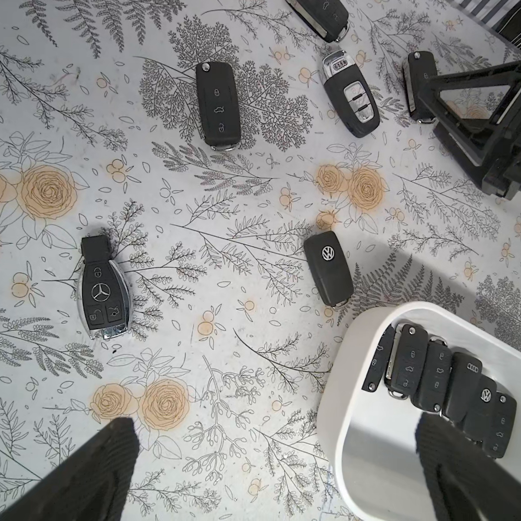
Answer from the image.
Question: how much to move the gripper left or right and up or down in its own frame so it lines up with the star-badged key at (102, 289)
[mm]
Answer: Left by 127 mm, down by 29 mm.

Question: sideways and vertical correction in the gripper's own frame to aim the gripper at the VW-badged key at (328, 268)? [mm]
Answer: Right by 53 mm, down by 39 mm.

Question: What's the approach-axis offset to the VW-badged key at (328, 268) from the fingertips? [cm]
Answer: 17.6 cm.

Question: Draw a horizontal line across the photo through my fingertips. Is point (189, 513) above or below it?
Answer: Below.

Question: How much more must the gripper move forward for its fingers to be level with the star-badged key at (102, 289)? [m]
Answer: 0.126 m.

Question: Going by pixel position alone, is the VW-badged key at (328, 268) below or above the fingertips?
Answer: Above.

